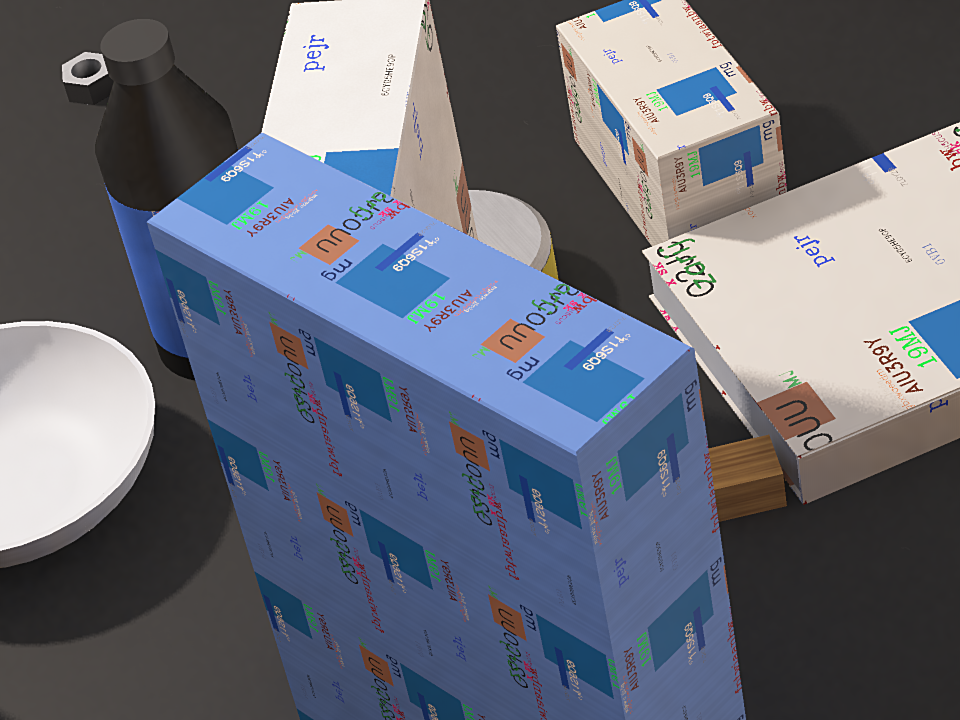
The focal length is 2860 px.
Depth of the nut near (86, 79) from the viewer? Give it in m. 1.5
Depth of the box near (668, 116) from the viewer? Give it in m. 1.3
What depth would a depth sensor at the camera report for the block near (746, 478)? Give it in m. 1.2
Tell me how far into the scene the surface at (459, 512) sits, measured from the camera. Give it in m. 1.0
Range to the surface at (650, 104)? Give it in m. 1.3
